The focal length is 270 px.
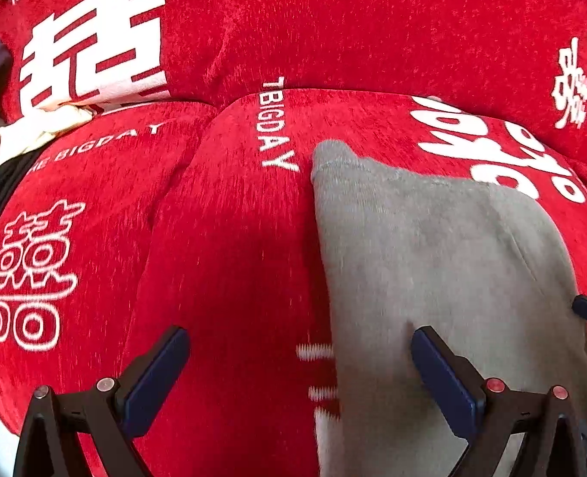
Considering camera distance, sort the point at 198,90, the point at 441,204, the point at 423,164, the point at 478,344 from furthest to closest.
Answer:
the point at 198,90, the point at 423,164, the point at 441,204, the point at 478,344

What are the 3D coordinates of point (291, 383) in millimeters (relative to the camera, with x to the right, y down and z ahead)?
(-1, 83, 137)

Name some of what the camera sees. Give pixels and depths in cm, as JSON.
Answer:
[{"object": "red sofa cover", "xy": [219, 258], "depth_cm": 18.7}]

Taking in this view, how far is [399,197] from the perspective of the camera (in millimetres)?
168

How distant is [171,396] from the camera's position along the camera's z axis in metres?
0.138

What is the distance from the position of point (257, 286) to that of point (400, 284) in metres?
0.090

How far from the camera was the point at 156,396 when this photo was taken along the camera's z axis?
0.238ft

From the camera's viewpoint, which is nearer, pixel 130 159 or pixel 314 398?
pixel 314 398

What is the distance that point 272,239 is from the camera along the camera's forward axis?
0.190 m

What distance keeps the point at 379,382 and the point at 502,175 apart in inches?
11.44

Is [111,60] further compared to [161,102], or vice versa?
[161,102]

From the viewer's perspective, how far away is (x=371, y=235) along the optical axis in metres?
0.144

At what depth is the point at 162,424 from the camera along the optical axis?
12.9 centimetres

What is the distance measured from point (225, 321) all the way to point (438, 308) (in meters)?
0.125

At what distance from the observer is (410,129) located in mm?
287

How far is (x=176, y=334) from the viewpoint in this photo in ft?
0.318

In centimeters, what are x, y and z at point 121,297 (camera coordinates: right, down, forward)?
(-14.5, 4.8, 18.8)

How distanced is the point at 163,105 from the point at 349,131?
305 mm
